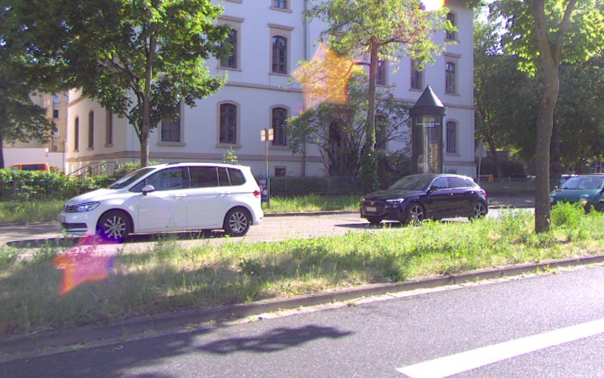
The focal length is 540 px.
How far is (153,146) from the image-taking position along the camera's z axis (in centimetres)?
2733

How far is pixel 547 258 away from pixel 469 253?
5.11 feet

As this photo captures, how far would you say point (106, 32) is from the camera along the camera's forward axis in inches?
701

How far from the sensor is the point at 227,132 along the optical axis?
3109 cm

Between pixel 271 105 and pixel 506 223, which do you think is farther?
pixel 271 105

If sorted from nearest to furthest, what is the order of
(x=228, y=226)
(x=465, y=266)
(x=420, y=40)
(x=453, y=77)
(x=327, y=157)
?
(x=465, y=266) < (x=228, y=226) < (x=420, y=40) < (x=327, y=157) < (x=453, y=77)

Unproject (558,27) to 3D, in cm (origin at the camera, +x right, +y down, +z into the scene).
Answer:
(456, -281, 1018)

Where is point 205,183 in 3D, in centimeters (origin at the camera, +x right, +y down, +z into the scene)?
(-209, -12, 1141)

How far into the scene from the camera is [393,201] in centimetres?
1492

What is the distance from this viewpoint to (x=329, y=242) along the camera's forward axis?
27.4ft

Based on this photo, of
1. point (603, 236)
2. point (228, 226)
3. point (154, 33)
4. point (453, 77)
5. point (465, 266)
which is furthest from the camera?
point (453, 77)

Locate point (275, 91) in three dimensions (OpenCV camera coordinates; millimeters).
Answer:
(-1630, -5581, 31656)

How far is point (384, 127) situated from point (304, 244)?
2516cm

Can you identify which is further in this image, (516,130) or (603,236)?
(516,130)

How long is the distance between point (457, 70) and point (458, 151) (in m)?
5.78

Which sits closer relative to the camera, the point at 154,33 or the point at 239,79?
the point at 154,33

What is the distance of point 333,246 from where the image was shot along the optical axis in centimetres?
820

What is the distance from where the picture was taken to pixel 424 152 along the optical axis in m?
25.8

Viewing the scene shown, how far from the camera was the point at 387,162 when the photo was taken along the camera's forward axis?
31499 millimetres

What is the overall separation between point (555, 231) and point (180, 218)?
7.13 metres

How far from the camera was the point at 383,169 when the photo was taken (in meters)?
30.8

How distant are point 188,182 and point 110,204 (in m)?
1.76

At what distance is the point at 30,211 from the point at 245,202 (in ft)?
24.4
